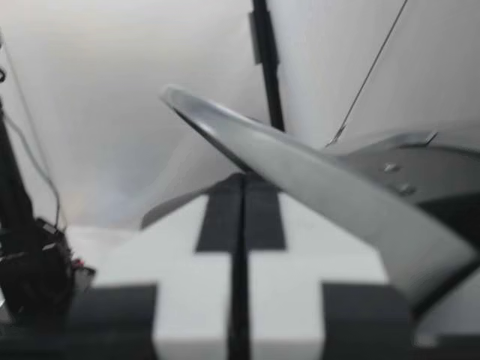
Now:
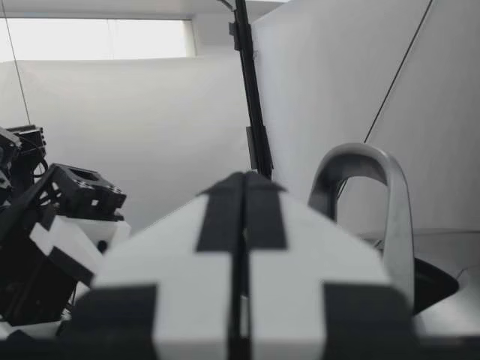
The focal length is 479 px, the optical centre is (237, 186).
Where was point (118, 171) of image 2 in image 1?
[102, 72]
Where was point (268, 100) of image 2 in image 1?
out of view
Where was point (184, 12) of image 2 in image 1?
out of view
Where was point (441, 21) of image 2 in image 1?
out of view
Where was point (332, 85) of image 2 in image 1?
out of view
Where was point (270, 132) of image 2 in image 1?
[276, 17]
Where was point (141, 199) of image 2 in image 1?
[130, 104]
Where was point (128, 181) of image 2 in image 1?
[114, 84]
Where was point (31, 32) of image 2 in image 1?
out of view
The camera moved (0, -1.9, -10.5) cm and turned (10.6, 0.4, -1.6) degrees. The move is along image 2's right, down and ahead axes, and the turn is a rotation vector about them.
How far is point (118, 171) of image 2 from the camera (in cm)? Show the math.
Same point in image 1: (102, 72)
Lens distortion: small
Without the rotation = (102, 72) rotated by (-10.6, -0.4, 1.6) degrees = (104, 159)
Disparity in x = 104 - 118 = -14 px
Pixels from centre = 104 - 237 = -133 px
Depth = (focal length × move right - pixels from centre × move ahead) / disparity = (479 × 0 - (-133) × (-10.5)) / (-14) = (0 - 1396.5) / (-14) = -1396.5 / (-14) = 99.8 cm
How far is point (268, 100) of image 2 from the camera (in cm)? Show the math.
Same point in image 1: out of view, so can't triangulate
Depth ≈ 85.0 cm
